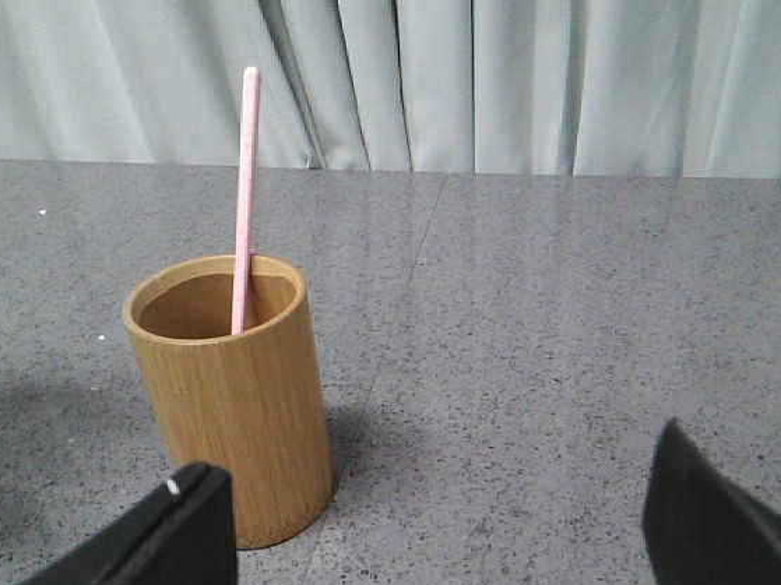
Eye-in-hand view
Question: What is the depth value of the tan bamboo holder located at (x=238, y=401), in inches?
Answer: 12.0 in

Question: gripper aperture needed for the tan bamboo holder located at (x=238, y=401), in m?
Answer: 0.076 m

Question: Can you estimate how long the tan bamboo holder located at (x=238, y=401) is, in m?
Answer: 0.150 m

